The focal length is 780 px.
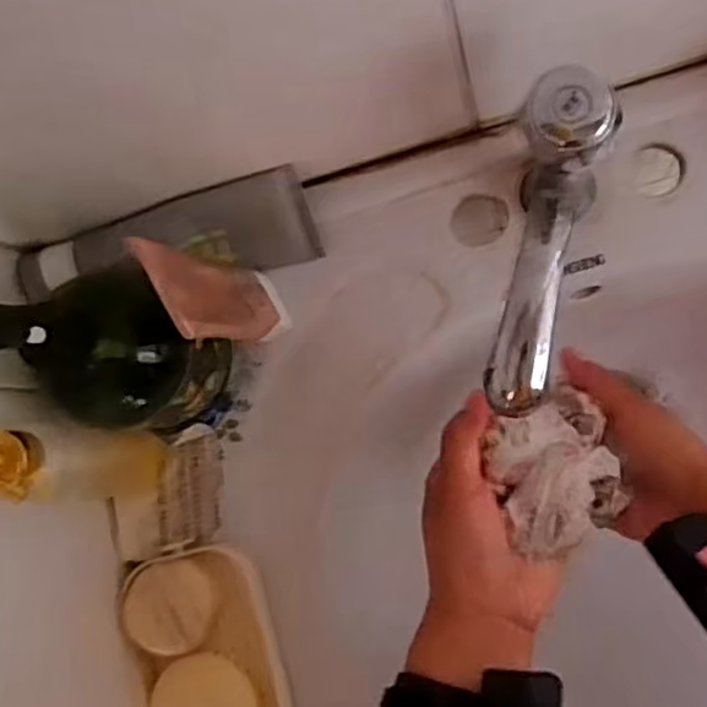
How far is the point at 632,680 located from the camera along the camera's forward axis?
51.6cm

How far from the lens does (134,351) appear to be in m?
0.416

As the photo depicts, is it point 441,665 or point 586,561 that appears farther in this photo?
point 586,561

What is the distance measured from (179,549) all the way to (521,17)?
1.176ft

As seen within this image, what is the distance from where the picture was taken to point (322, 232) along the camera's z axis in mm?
476

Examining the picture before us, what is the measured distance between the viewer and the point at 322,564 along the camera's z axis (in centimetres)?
47.8

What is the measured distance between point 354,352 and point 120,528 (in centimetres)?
17.9

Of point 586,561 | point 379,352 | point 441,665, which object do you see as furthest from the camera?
point 586,561

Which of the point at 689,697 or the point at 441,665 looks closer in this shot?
the point at 441,665

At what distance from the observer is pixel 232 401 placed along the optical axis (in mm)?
486

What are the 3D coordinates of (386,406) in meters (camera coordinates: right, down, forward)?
(0.021, 0.033, 0.475)

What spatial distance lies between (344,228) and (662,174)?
0.614ft

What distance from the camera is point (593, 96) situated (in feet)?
1.044

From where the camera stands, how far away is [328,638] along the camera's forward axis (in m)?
0.478

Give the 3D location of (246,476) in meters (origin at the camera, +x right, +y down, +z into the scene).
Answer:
(-0.065, 0.076, 0.483)

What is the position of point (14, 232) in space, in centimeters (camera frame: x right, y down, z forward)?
(-18.4, -6.5, 45.1)

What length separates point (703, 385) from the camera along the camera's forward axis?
521 mm

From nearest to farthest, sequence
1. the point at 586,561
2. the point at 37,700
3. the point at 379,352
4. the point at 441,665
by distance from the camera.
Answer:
the point at 441,665 < the point at 37,700 < the point at 379,352 < the point at 586,561

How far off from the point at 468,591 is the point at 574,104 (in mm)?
224

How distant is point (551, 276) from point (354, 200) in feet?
0.543

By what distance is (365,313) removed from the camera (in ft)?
1.562

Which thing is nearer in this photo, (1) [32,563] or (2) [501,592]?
(2) [501,592]

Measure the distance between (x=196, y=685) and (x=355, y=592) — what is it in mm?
107
